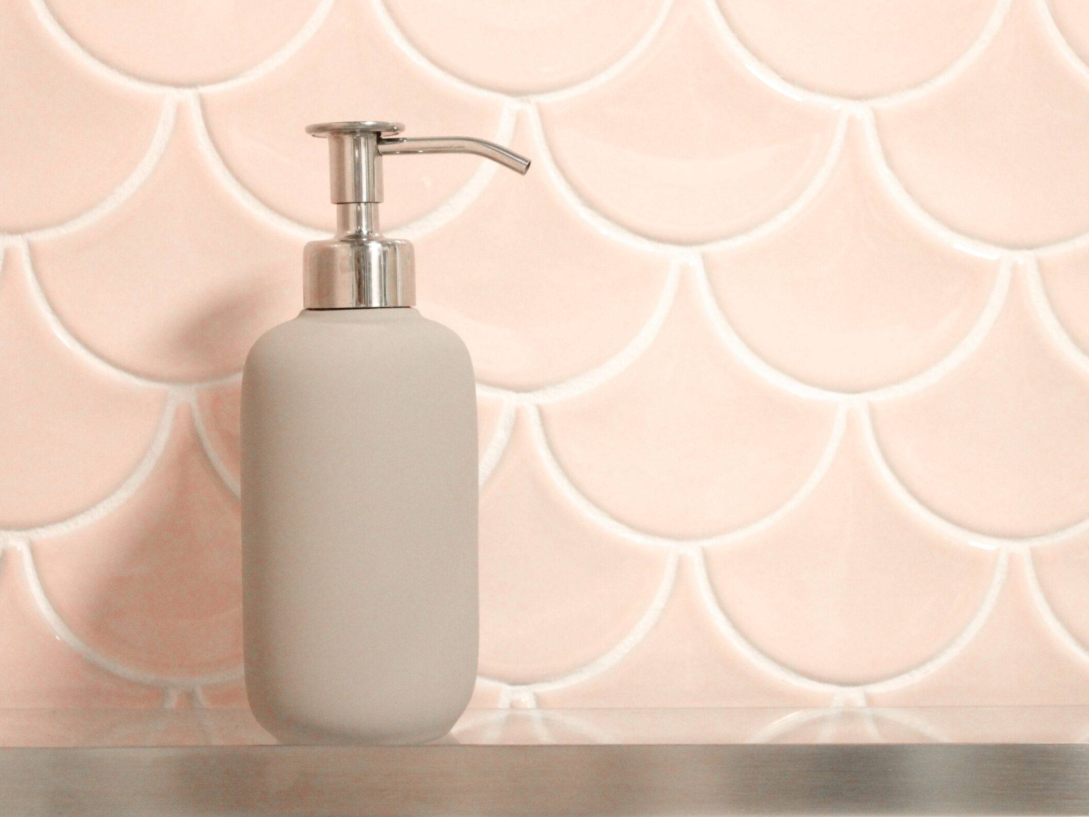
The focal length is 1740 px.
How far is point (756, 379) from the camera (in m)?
0.56
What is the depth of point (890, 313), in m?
0.56
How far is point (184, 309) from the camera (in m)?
0.56
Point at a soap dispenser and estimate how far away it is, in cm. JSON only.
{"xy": [359, 482], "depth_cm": 49.2}
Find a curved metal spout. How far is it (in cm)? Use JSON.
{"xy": [455, 149], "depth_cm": 51.3}
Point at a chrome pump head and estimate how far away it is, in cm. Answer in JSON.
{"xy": [359, 215], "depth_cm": 50.6}
